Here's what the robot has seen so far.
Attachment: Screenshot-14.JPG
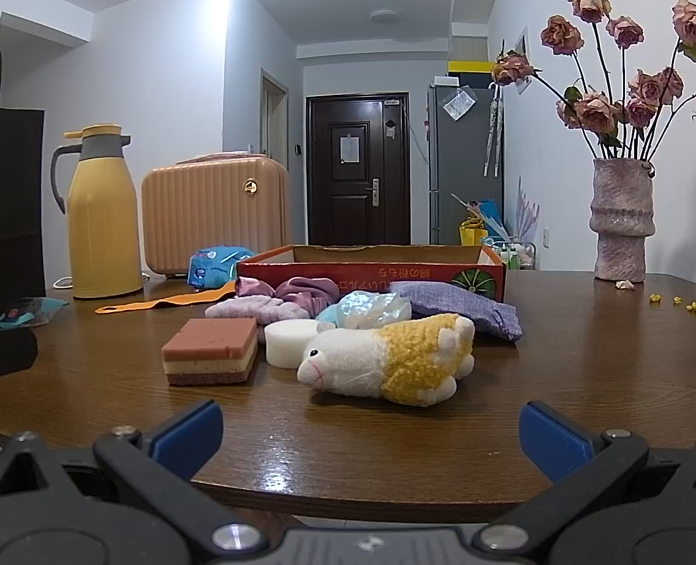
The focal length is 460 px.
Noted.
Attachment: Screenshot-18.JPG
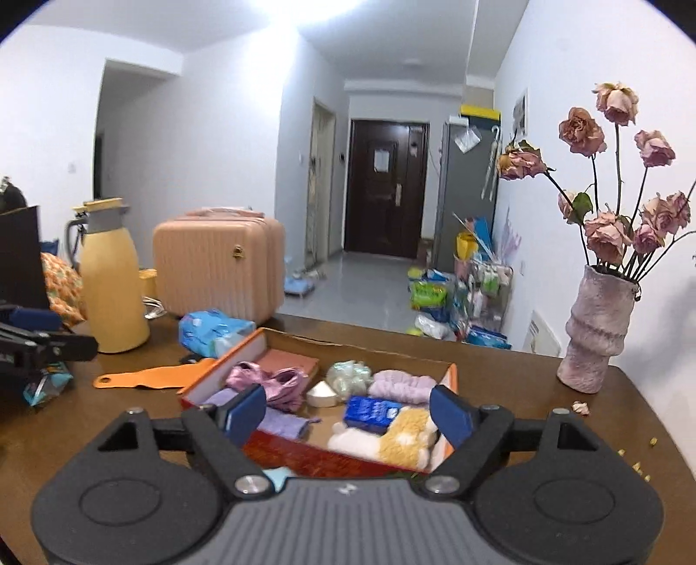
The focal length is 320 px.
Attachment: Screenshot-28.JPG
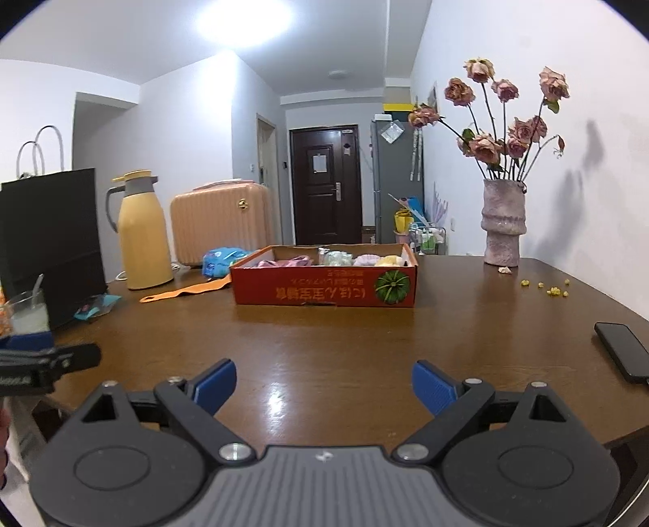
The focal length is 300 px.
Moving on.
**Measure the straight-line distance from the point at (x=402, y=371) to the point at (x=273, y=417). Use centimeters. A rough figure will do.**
15 cm

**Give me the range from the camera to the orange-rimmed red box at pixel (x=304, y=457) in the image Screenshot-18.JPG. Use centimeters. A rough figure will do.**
31 cm

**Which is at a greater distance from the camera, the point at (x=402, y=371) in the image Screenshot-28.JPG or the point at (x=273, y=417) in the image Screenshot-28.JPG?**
the point at (x=402, y=371) in the image Screenshot-28.JPG

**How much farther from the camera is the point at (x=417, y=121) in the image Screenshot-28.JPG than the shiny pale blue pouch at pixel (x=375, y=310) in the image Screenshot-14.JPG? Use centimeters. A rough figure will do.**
19 cm

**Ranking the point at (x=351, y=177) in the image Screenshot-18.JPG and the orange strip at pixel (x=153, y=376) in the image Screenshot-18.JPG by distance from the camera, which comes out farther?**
the point at (x=351, y=177) in the image Screenshot-18.JPG

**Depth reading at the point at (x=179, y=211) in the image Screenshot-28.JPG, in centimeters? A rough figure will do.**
81 cm

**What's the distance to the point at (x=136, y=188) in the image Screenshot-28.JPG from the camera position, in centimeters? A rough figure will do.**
64 cm

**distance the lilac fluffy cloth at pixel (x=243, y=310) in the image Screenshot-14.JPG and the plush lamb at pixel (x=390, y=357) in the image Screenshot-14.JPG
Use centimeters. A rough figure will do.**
20 cm

